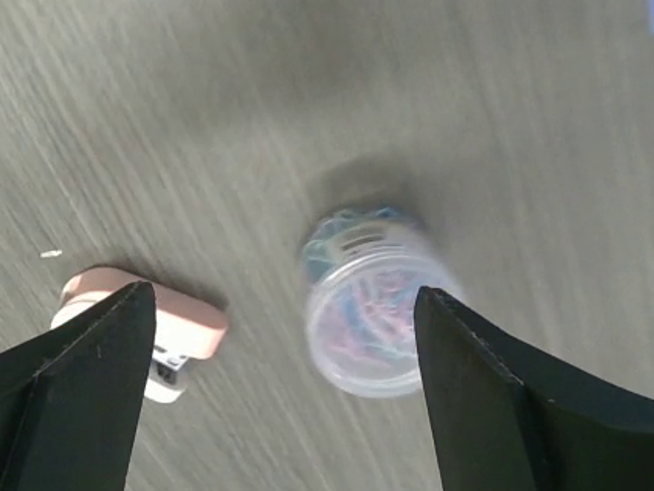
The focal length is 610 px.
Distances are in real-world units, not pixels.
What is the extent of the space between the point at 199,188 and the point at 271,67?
0.056 metres

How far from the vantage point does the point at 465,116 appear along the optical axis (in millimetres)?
244

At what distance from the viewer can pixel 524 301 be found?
0.956 ft

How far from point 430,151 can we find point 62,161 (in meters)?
0.145

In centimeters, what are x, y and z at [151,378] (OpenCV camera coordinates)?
(-7.2, 5.5, 24.7)

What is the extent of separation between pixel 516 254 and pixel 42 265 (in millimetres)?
206

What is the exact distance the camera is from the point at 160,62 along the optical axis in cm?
21.7

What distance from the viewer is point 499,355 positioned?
0.326 ft

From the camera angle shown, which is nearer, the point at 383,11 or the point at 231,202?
the point at 383,11

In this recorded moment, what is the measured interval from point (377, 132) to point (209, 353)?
115 mm

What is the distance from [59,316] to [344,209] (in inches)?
4.73

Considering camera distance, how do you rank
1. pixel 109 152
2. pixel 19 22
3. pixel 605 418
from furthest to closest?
pixel 109 152, pixel 19 22, pixel 605 418

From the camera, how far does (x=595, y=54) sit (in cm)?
24.1

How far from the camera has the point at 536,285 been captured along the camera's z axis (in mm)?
288

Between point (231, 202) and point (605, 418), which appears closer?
point (605, 418)

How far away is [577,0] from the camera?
0.230m

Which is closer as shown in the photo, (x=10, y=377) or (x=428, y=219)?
(x=10, y=377)

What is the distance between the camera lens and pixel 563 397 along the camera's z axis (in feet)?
0.266

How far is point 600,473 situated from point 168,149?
200 millimetres

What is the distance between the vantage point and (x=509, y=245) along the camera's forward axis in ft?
0.905

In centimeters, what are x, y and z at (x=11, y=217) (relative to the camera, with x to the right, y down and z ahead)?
(-12.6, -1.1, 23.5)

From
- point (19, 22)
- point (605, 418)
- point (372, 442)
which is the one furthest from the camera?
point (372, 442)

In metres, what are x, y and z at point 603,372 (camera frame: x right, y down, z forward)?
(0.142, 0.065, 0.320)
